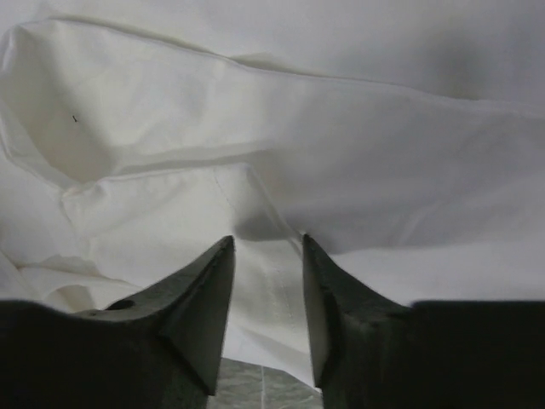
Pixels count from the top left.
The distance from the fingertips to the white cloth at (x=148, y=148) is 7.3 cm.
